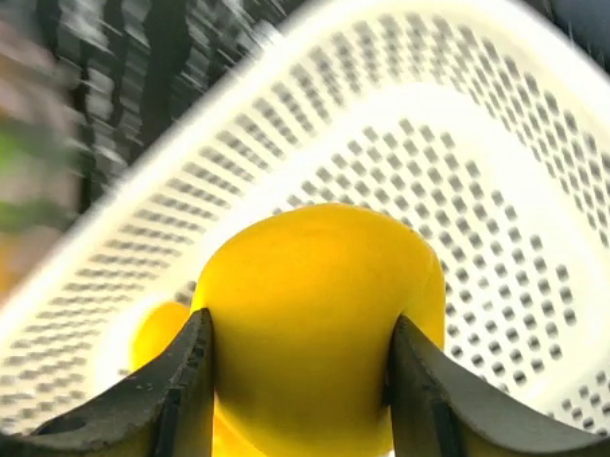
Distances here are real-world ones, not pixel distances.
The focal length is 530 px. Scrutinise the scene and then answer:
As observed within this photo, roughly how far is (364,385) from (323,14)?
16.8 cm

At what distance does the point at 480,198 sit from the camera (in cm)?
29.3

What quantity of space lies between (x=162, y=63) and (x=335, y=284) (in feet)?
0.877

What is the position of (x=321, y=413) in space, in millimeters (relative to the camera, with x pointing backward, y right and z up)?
(-126, 4, -45)

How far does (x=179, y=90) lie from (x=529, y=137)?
0.697 ft

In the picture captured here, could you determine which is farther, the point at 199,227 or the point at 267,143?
the point at 199,227

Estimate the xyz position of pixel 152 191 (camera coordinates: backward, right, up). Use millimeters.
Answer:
(-259, -74, 18)

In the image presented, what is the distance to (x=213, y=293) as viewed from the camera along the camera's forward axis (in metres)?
0.136

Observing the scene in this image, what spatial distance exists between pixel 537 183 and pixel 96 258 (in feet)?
0.776

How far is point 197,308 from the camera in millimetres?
140

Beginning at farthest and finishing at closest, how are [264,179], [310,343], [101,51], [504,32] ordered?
[101,51] > [264,179] > [504,32] > [310,343]

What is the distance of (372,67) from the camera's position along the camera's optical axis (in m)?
0.278

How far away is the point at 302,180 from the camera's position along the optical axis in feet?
1.038

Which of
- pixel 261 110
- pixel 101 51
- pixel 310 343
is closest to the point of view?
pixel 310 343

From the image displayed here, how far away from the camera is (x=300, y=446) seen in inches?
5.12

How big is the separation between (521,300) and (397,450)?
0.194m

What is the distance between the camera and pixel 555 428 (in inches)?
2.81

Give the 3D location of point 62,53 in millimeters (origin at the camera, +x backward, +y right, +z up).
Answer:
(-365, -164, 118)

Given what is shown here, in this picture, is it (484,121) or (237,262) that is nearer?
(237,262)

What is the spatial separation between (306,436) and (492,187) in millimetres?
207

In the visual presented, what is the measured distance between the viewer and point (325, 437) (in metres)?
0.128

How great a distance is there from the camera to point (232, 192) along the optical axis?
307 millimetres

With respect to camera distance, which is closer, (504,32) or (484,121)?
(504,32)
